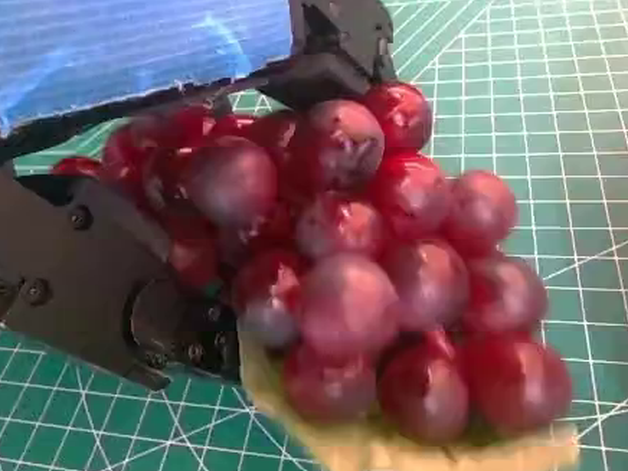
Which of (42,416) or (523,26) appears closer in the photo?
(42,416)

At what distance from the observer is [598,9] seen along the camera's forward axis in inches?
8.61

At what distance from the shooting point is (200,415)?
0.454 ft

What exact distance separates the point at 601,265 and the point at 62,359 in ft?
0.476

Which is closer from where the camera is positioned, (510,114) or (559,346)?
(559,346)

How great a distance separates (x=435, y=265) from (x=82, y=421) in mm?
99

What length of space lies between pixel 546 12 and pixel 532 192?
103mm

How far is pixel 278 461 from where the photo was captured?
0.419 ft

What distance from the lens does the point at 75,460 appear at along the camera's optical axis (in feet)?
0.448

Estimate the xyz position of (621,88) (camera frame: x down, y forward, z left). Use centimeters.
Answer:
(-4.9, 18.7, -10.3)

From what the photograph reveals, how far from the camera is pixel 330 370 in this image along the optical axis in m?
0.099

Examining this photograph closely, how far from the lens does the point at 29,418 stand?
0.479ft

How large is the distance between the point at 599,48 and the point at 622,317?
11.5 centimetres

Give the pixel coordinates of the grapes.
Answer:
(378, 280)

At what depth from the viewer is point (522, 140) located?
7.06 inches

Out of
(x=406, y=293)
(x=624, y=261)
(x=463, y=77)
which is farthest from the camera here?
(x=463, y=77)

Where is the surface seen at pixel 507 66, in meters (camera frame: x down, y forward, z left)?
(-0.062, 0.205, -0.072)

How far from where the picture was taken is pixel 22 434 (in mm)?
144
